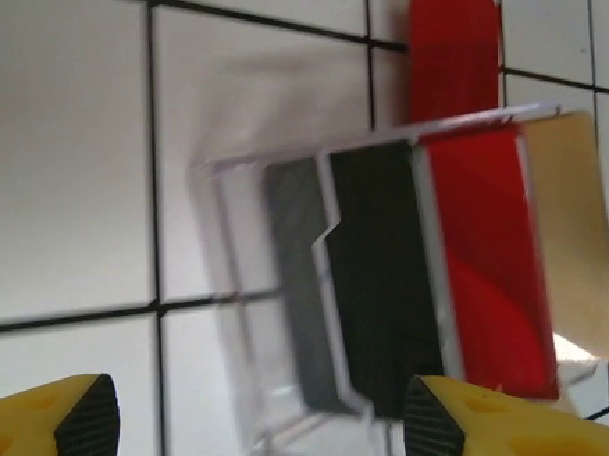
Query: How far apart are the jaw tips and the red credit card at (x=485, y=217) (inches)?
Result: 4.6 inches.
